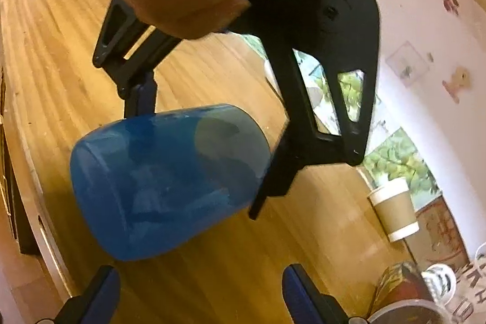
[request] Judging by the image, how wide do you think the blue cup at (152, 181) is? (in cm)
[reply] 6.1 cm.
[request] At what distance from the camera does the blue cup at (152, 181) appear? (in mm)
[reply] 110 mm.
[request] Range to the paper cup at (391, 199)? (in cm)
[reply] 33.3 cm.
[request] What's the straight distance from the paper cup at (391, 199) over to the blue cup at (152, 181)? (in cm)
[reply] 36.8 cm.
